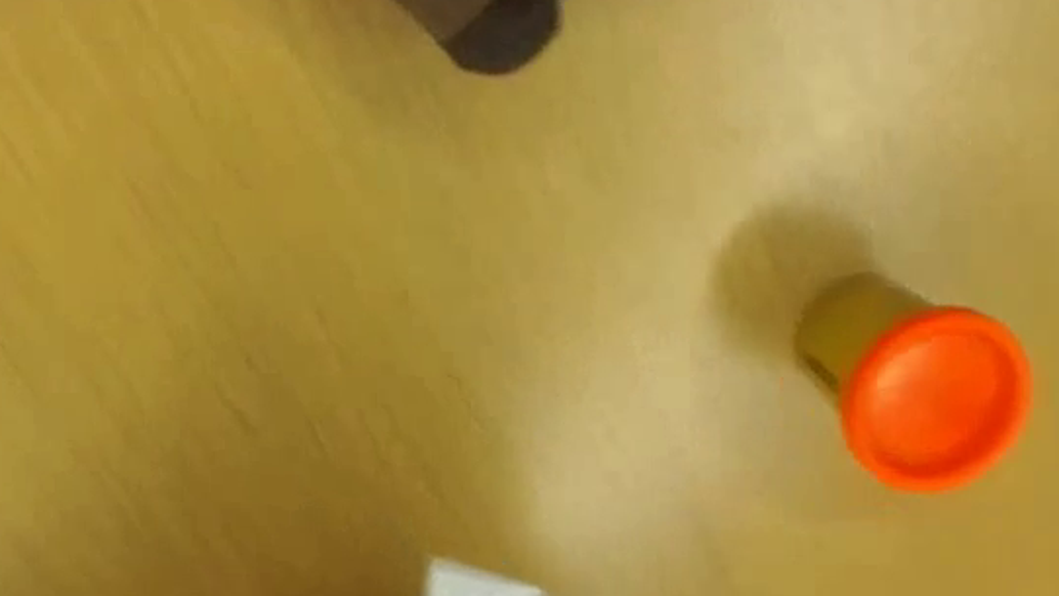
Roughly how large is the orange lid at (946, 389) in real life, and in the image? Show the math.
True size ≈ 5.0 cm
Endpoints: (868, 469), (1007, 329)
Apparent size = sqrt((1007 - 868)^2 + (469 - 329)^2) = 197 px
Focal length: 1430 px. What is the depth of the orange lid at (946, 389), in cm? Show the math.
Depth = focal length * true size / apparent size = 1430 * 5.0 / 197 = 36.3 cm
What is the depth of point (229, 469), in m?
0.407
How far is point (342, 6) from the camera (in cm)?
35.9
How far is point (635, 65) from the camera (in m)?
0.379
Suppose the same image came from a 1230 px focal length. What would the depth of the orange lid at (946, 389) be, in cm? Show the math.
Depth = focal length * true size / apparent size = 1230 * 5.0 / 197 = 31.2 cm
